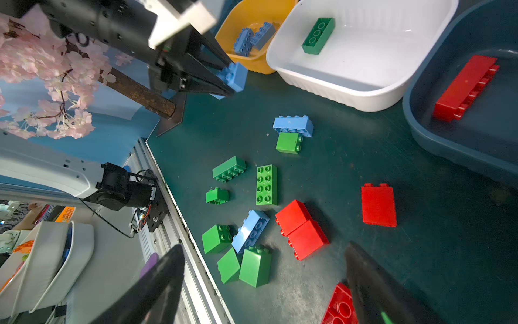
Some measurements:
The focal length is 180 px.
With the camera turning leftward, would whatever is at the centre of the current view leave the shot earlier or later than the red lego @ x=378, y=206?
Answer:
later
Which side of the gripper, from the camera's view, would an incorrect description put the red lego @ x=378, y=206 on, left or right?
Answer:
left
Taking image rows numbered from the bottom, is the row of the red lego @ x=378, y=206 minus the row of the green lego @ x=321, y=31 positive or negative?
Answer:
negative
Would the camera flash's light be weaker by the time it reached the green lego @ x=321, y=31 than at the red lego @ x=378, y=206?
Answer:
yes
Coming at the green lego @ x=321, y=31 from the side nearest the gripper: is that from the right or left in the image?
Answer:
left
